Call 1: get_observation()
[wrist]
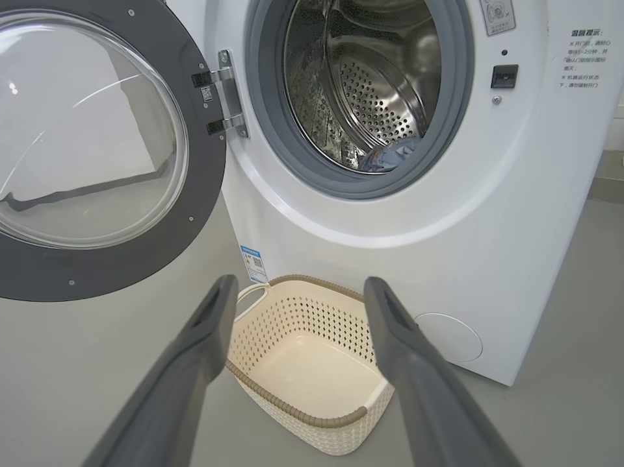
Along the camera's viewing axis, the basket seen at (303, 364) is 59.4 cm out.
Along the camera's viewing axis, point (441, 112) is 36.2 cm out.
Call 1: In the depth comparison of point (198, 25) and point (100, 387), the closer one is point (198, 25).
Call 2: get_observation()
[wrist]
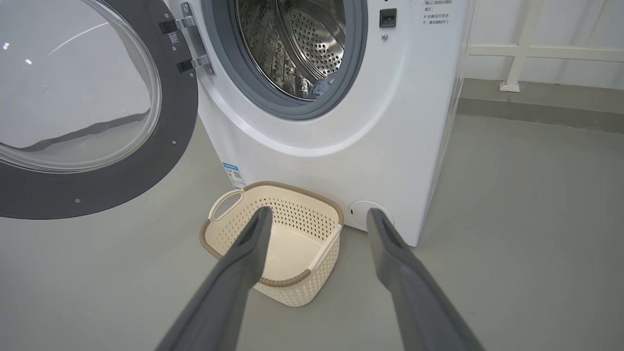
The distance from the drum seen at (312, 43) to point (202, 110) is 35.1 cm.
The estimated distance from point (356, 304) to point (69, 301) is 68.8 cm.
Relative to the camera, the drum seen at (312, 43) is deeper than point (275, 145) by 11.3 cm.
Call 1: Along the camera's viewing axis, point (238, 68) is 48.8 cm out.
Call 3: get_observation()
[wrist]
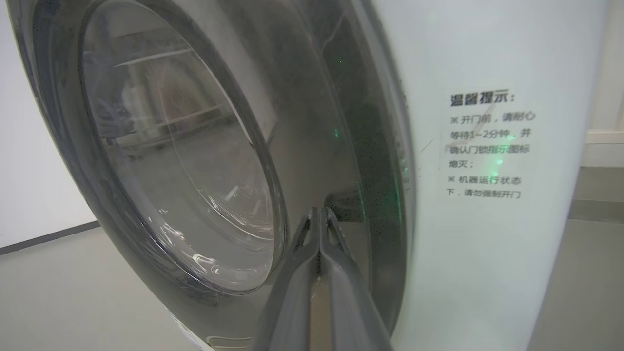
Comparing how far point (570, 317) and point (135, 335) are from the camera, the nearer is point (570, 317).
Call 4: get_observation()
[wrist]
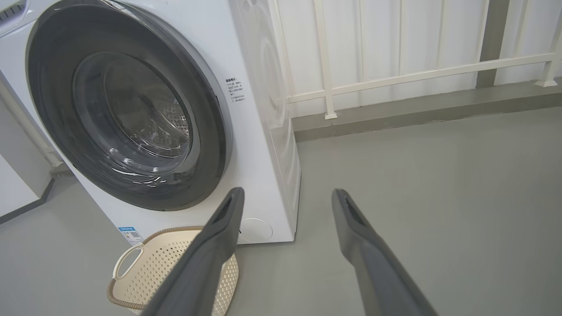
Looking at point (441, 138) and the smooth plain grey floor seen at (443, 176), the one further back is point (441, 138).
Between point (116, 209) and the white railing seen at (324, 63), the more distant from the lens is the white railing seen at (324, 63).
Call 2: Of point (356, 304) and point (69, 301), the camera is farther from point (69, 301).
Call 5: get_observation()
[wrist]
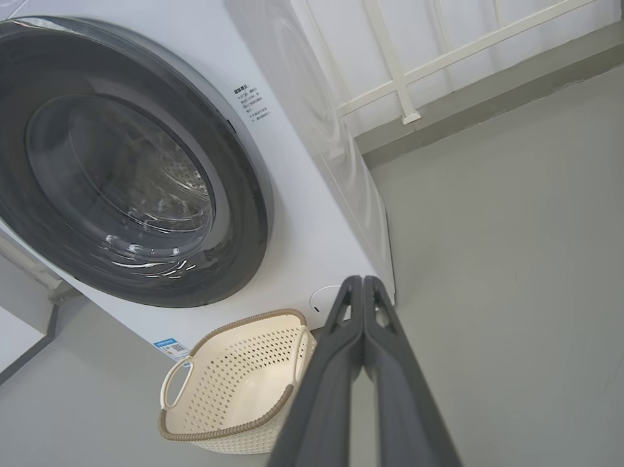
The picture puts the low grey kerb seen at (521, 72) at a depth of 104.5 cm.
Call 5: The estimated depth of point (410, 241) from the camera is 77.9 cm.
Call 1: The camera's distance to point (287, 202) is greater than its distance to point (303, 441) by 11.0 cm.
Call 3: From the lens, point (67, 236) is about 115.7 cm away.
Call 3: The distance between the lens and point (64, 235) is 116.3 cm.
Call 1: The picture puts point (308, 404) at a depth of 52.2 cm.
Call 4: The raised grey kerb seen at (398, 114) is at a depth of 113.6 cm.
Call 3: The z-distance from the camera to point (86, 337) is 59.4 cm.
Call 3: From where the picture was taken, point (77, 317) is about 66.2 cm away.
